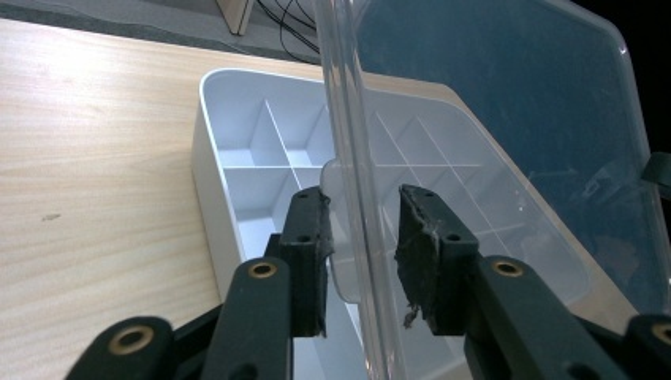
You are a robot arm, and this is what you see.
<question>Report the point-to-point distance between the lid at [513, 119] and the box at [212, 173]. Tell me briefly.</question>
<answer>Around 18.1 centimeters, point to point.</answer>
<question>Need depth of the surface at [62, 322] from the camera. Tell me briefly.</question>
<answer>18.5 centimeters or so.</answer>
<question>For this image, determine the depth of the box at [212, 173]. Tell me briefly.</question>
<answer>Looks like 21.3 centimeters.</answer>
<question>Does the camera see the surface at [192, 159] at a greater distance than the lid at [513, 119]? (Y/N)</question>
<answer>Y.</answer>
